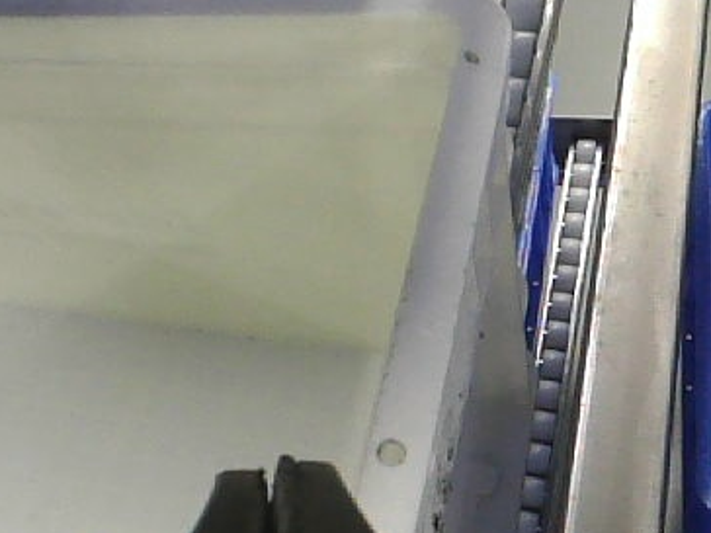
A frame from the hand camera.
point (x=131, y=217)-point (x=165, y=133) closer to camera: Point (x=165, y=133)
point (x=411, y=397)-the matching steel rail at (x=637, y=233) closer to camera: Point (x=411, y=397)
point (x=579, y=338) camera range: 17.2 inches
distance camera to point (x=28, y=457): 18.5 inches
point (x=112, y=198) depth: 16.1 inches
